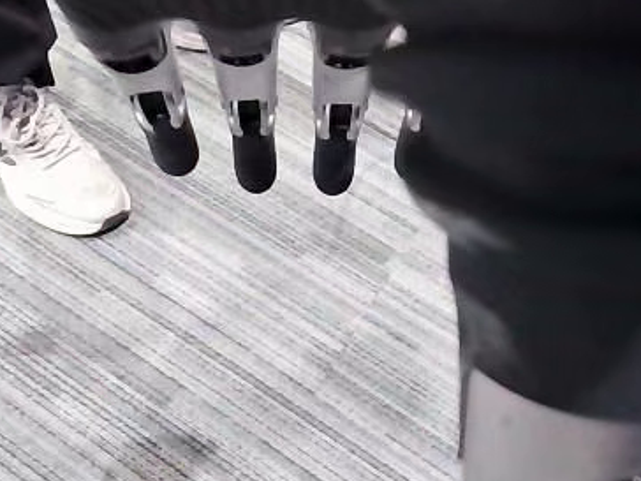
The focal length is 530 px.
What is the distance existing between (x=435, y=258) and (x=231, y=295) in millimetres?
270

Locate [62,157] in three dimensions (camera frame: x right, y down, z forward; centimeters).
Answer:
(-28.6, -9.0, 61.0)

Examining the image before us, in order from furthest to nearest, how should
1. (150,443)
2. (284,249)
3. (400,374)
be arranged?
1. (284,249)
2. (400,374)
3. (150,443)

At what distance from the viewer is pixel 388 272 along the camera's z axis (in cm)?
67.2

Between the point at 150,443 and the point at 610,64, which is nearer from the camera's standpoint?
the point at 610,64

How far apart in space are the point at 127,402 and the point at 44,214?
0.788 ft

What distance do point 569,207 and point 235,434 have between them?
51.4 centimetres

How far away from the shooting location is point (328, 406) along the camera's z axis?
0.56 meters

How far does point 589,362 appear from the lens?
6.9cm

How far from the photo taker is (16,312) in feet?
1.82

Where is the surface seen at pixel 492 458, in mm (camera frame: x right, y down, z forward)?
(28, 35, 83)

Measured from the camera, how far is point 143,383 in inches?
21.07

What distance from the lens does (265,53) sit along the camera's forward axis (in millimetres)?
139

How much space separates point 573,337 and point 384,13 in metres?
0.05

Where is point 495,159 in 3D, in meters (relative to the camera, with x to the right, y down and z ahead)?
(0.021, -0.009, 0.065)

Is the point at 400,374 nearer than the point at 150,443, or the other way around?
the point at 150,443

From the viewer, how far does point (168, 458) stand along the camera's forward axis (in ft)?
1.63

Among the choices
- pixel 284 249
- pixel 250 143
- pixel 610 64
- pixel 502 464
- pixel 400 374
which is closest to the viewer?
pixel 610 64

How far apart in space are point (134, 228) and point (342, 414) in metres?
0.33

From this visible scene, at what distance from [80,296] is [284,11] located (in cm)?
56.4

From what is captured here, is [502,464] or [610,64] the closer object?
[610,64]

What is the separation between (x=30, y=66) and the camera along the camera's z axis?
23.43 inches

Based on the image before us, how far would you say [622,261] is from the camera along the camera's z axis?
0.06 m
